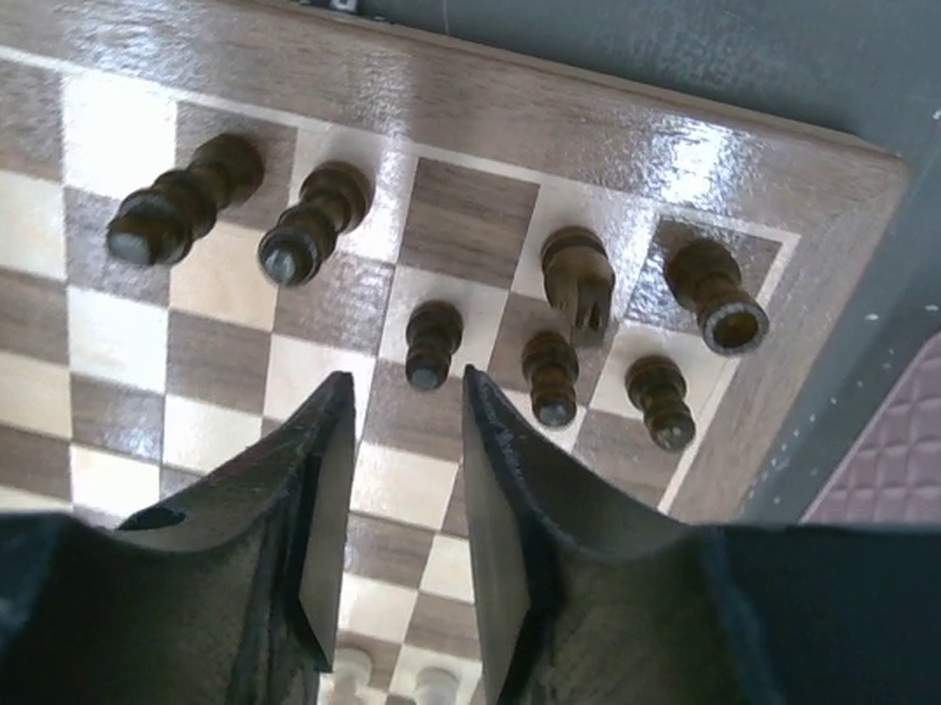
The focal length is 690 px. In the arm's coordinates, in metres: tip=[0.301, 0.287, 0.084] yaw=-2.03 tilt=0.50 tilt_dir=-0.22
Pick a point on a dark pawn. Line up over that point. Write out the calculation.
Dark pawn: at (432, 342)
Spot straight below the gripper: (420, 344)
Error right in the picture ≈ 0.003 m
Error up in the picture ≈ -0.002 m
Picture right, in the arm's axes = (cos(yaw), sin(yaw)) = (cos(-2.03), sin(-2.03)) = (-0.443, -0.896)
Picture up, in the arm's axes = (-sin(yaw), cos(yaw)) = (0.896, -0.443)
Move = error right · picture right + error up · picture up = 0.003 · (-0.443, -0.896) + (-0.002) · (0.896, -0.443) = (-0.003, -0.002) m
Target = tip + move = (0.301, 0.287) + (-0.003, -0.002) = (0.298, 0.285) m
Length of the move = √((-0.003)² + (-0.002)²) = 0.004 m
Lined up to begin with (within 0.02 m)? 0.004 < 0.02, so yes
